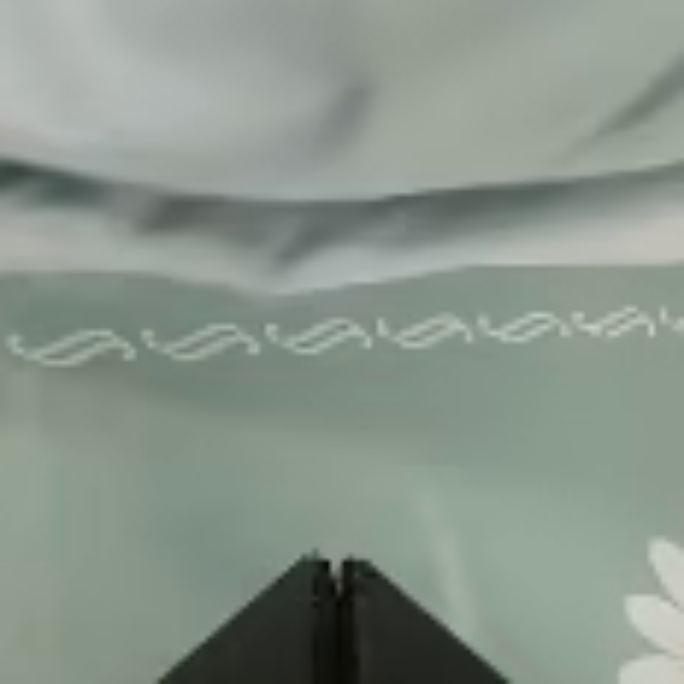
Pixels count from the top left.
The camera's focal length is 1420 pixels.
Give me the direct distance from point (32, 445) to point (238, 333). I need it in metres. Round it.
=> about 0.06 m
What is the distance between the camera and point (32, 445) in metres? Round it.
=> about 0.35 m
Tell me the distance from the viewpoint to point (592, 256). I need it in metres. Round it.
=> about 0.44 m
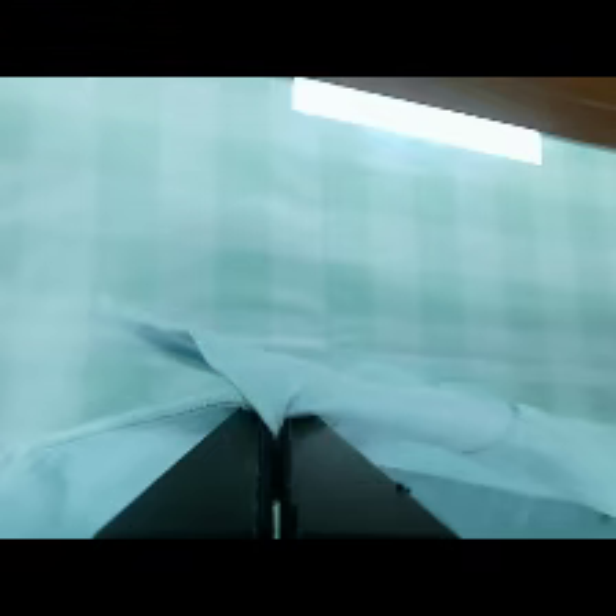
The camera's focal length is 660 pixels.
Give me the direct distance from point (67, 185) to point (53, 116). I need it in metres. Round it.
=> about 0.05 m
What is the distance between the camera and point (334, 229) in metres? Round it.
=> about 0.47 m
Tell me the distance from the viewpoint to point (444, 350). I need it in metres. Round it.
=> about 0.49 m
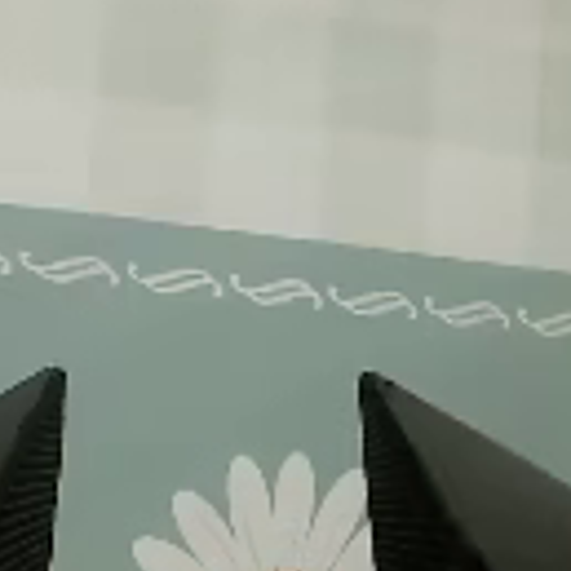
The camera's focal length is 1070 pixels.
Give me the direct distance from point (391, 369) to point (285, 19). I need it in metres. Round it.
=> about 0.13 m
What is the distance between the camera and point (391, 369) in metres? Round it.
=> about 0.38 m
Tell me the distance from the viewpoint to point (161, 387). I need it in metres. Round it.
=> about 0.36 m
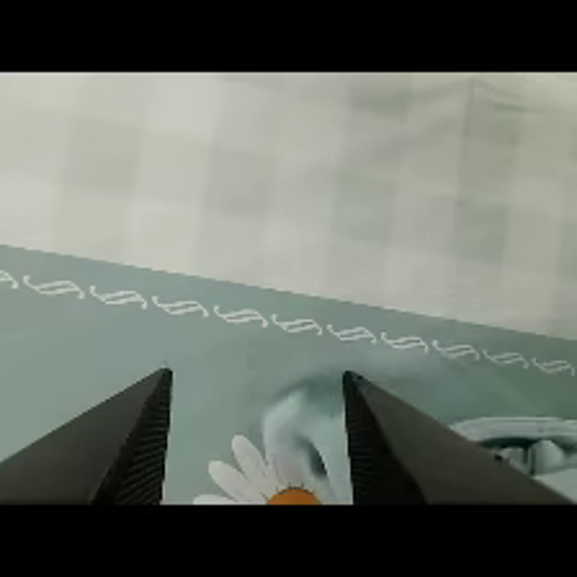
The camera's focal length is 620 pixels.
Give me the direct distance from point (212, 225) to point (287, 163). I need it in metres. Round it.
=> about 0.06 m
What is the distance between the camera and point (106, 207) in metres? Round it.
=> about 0.36 m
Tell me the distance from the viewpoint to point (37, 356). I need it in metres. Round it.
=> about 0.34 m
